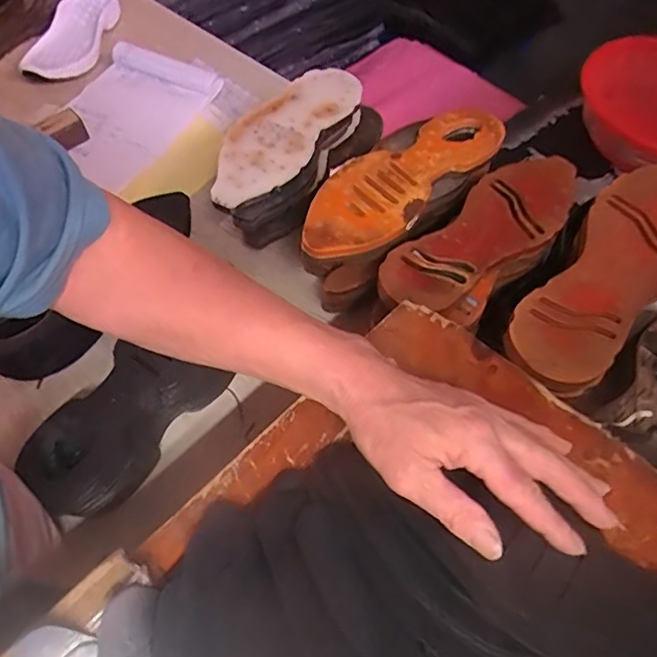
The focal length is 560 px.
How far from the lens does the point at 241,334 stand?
35.4 cm

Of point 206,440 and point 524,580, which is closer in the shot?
point 524,580

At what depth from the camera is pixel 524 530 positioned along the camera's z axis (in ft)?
1.050

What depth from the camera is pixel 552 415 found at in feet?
1.294

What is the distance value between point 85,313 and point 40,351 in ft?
0.919

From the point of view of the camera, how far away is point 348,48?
1919 millimetres

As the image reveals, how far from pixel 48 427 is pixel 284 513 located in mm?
307

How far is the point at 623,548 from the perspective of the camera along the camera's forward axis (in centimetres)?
34.7

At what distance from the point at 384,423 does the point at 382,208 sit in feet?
1.047

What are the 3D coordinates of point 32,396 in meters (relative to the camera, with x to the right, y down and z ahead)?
(-0.324, 0.075, 0.614)

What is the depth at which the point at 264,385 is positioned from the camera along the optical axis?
62.1 cm

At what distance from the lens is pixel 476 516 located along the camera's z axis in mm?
306

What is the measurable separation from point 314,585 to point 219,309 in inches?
6.77

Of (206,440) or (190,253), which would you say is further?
(206,440)

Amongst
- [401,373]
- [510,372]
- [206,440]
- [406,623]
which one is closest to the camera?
[406,623]

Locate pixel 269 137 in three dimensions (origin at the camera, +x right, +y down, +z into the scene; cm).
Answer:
(-7.2, -23.3, 68.4)

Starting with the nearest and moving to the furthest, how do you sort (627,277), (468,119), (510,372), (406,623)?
(406,623)
(510,372)
(627,277)
(468,119)

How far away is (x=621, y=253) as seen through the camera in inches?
21.61

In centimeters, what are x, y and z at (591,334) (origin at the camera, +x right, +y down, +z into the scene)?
(23.3, 0.6, 49.7)

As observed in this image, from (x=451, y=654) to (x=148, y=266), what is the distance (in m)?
0.284

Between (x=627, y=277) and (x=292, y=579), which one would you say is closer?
(x=292, y=579)

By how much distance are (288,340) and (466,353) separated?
0.148m

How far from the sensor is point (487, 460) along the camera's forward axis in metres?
0.318
